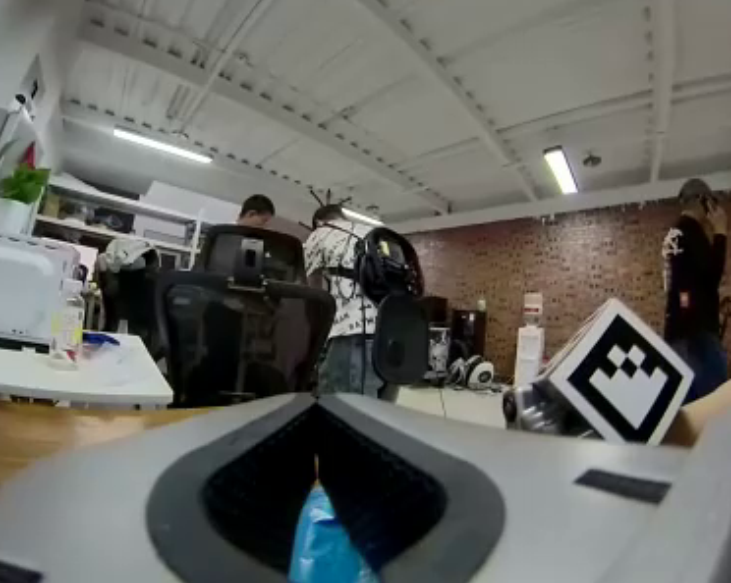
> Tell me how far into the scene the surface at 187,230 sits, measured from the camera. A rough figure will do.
351 cm.
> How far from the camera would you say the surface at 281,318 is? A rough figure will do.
78 cm.
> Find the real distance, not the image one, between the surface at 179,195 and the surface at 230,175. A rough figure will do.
85 cm.
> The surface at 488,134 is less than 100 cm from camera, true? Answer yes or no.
No.
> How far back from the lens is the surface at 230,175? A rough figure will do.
370 cm.
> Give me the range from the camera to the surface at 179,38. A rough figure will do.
152 cm.
